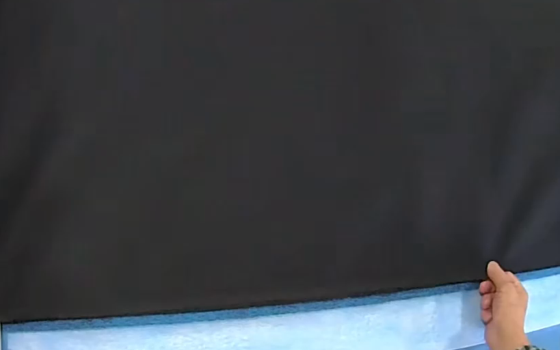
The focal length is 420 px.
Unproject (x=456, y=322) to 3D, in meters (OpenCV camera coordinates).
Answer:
(0.271, 0.197, 0.557)

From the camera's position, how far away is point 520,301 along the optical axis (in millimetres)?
515

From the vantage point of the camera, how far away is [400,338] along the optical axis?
0.541 m

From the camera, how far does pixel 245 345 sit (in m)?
0.517

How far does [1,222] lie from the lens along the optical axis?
1.747 ft

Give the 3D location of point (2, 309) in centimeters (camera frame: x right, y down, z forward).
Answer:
(-39.0, 18.5, 48.1)

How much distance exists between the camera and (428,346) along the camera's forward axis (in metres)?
0.542

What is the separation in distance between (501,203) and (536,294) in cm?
16.0

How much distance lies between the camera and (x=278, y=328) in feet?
1.735

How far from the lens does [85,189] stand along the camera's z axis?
1.826 feet

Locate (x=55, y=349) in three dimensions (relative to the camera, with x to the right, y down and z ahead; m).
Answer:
(-0.303, 0.237, 0.479)

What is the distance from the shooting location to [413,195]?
599 millimetres

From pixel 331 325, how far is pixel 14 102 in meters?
0.612

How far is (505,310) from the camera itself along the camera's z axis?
505 mm
